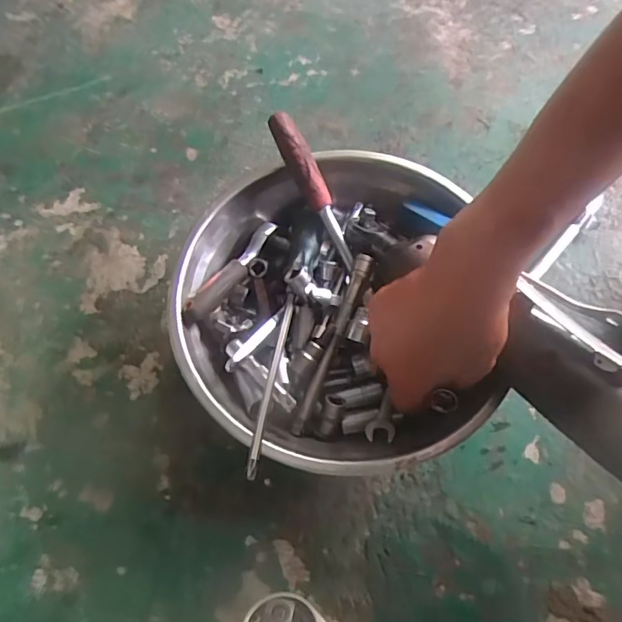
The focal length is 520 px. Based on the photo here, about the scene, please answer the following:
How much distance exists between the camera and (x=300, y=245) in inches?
18.71

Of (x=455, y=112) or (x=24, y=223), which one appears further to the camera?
(x=455, y=112)

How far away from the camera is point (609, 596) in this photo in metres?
0.387

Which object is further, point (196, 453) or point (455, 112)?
point (455, 112)

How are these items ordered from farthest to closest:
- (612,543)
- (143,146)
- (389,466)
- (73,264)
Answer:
(143,146) > (73,264) > (612,543) > (389,466)

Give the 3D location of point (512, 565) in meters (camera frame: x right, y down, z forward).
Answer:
(0.151, 0.191, 0.390)

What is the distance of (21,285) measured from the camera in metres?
0.484

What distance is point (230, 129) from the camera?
56.7cm

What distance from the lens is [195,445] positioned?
0.429 metres

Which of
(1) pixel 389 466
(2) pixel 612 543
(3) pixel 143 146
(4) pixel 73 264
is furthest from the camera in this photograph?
(3) pixel 143 146

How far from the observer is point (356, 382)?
1.437ft

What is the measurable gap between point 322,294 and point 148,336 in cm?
16.8

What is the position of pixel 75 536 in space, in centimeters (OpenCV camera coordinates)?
(-18.1, 17.3, 39.9)

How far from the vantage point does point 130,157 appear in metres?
0.553

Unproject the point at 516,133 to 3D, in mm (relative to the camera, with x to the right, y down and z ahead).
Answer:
(228, -197, 577)

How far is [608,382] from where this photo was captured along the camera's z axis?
31.0 cm

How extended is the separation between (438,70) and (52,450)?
560 millimetres

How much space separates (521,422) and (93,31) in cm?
63.7

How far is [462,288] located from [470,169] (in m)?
0.281

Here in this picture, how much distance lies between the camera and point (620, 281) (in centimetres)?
49.8

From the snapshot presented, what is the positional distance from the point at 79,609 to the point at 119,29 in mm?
609

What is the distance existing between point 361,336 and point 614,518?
0.245 meters

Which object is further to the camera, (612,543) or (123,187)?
(123,187)
